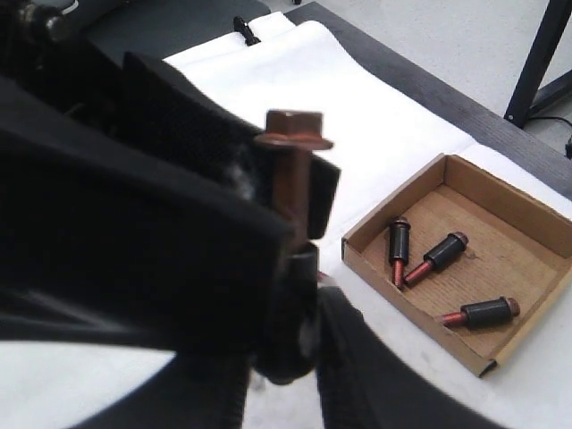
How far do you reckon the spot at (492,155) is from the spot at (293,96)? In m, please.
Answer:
About 0.255 m, straight-line.
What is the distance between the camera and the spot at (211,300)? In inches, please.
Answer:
About 2.6 in from the camera.
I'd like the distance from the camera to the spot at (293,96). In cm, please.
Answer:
It's roughly 58.8 cm from the lens.
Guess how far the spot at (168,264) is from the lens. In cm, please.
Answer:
Looks like 6.4 cm.
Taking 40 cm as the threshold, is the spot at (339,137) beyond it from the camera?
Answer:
yep
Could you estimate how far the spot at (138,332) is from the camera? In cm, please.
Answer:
The depth is 6.7 cm.
